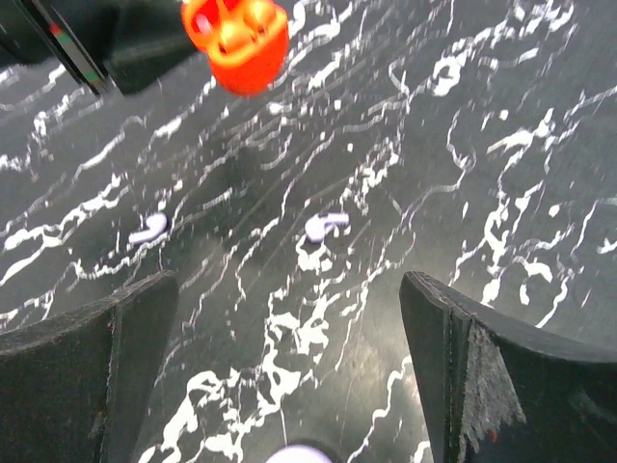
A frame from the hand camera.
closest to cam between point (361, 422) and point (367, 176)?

Point (361, 422).

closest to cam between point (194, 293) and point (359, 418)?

Point (359, 418).

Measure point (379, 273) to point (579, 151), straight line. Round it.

Approx. 0.18 m.

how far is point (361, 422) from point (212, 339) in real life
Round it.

Approx. 0.11 m.

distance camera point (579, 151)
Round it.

Approx. 0.28 m.

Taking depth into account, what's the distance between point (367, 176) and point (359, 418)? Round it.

Approx. 0.17 m.

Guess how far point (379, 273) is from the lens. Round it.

Approx. 0.26 m.

